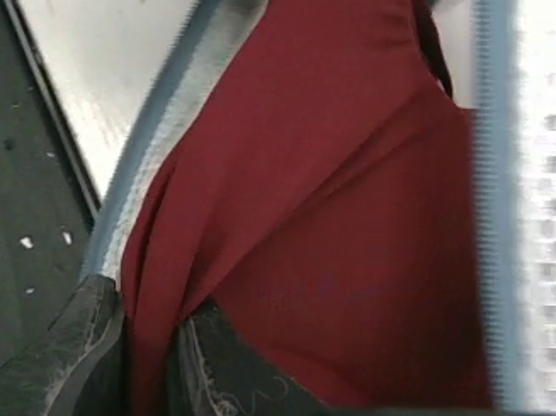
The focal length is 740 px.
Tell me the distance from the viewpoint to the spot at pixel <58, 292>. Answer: Roughly 0.245 m.
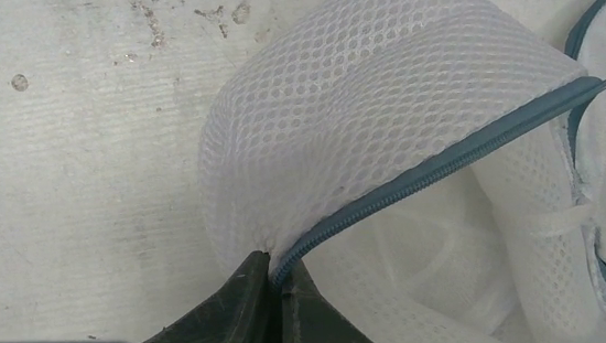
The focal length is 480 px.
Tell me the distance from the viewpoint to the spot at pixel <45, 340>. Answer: Roughly 0.209 m.
